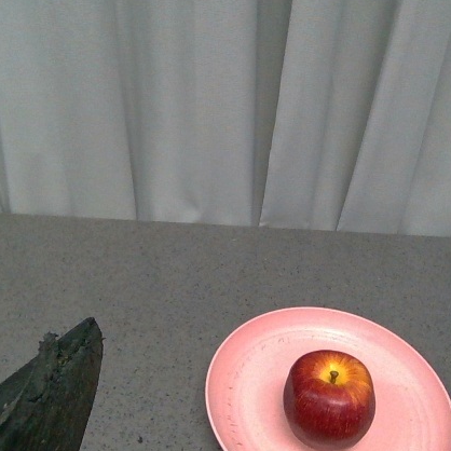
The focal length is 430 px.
(1) Across and up/down, how far is the apple located at (329, 400) from where the TCP is pointing in cm? Digits only. Count left and up as positive.
Solution: (-6.3, -20.1)
(2) How far past the fingertips, in the pointing direction, is the plate located at (248, 419) in cm? Digits only.
Solution: 18.8
(3) The apple located at (329, 400): still ahead of the fingertips after they advance 9.5 cm in the direction they face? True or false?
Solution: True.
